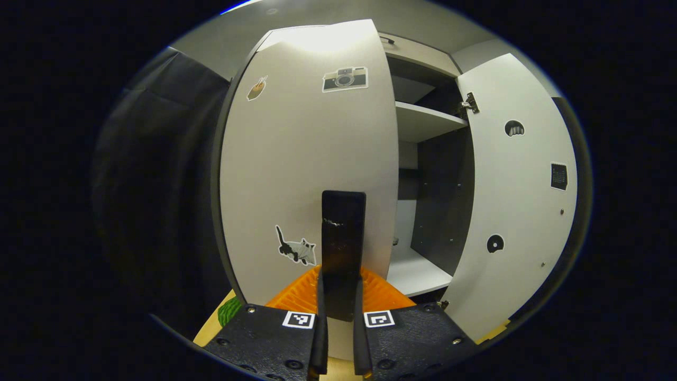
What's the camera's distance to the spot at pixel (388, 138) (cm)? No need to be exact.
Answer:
About 13 centimetres
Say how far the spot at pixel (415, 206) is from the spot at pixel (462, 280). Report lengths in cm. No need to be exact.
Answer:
About 34 centimetres
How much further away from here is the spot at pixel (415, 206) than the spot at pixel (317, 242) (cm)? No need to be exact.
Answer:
About 42 centimetres
